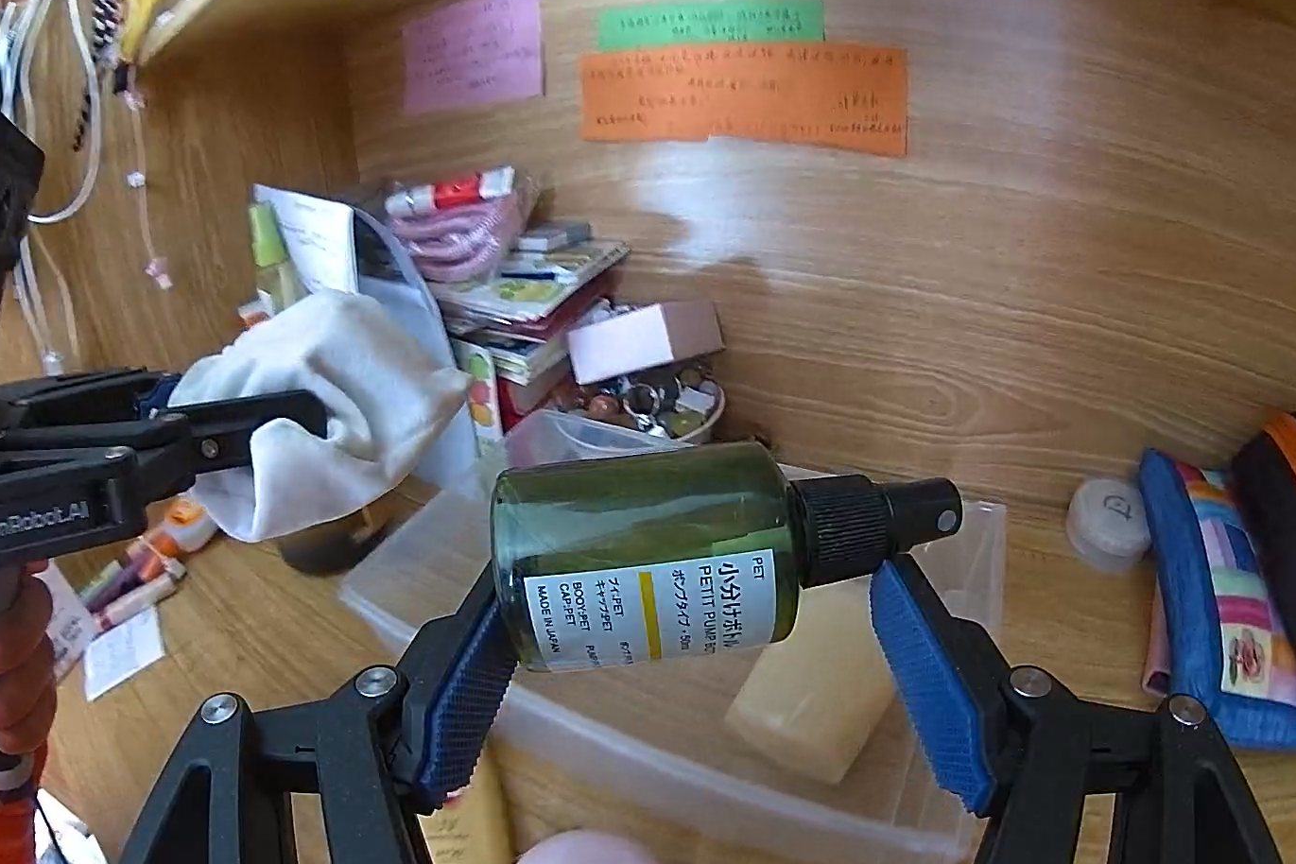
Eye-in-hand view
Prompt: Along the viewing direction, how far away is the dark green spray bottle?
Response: 0.094 metres.

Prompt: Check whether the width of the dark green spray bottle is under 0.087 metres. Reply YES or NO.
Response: YES

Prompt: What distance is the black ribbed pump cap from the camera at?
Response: 0.105 metres from the camera.

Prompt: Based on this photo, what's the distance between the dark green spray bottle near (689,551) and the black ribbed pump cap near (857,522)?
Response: They're about 0.033 metres apart.

